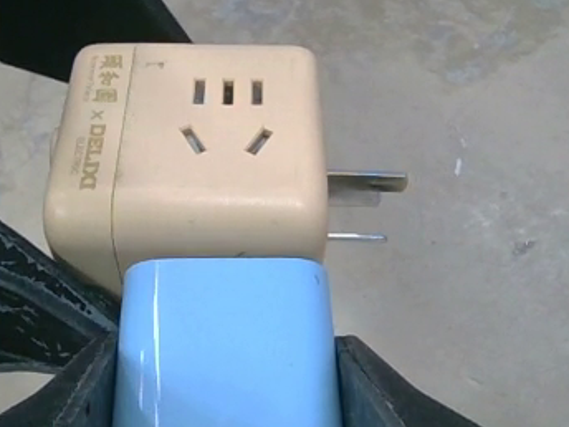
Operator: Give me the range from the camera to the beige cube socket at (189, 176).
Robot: 14.3 centimeters
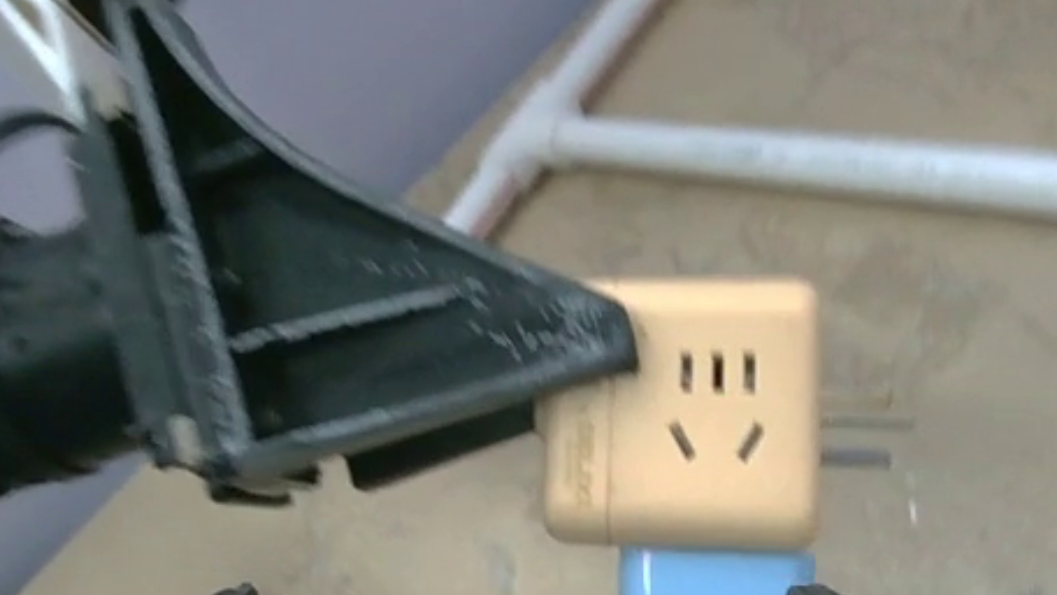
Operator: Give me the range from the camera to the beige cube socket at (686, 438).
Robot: 20.6 centimeters
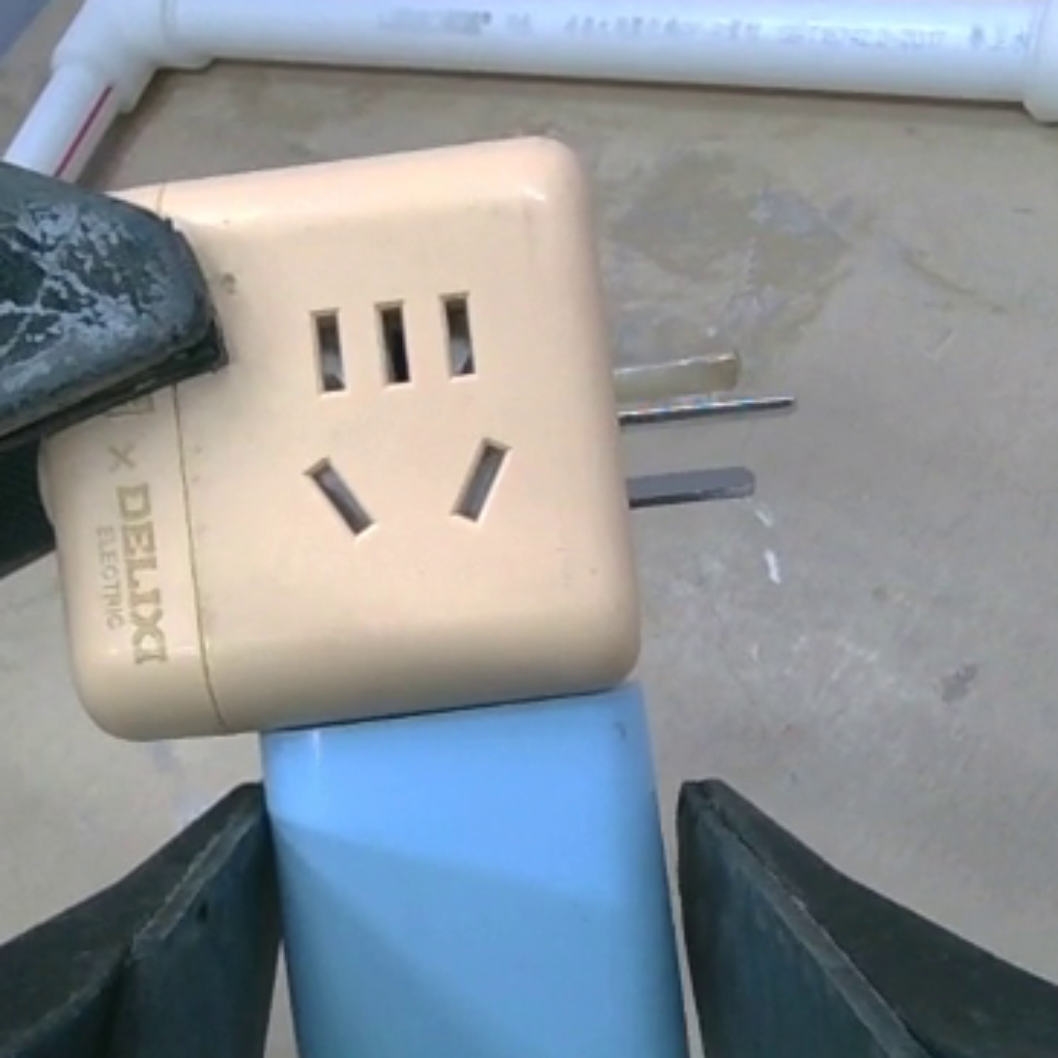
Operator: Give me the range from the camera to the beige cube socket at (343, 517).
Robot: 12.2 centimeters
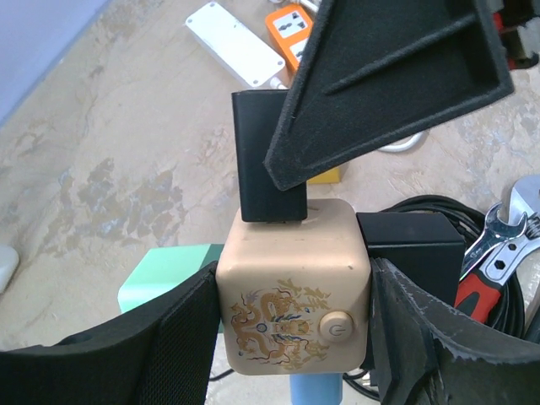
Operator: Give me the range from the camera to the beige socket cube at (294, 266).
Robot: 12.5 centimeters
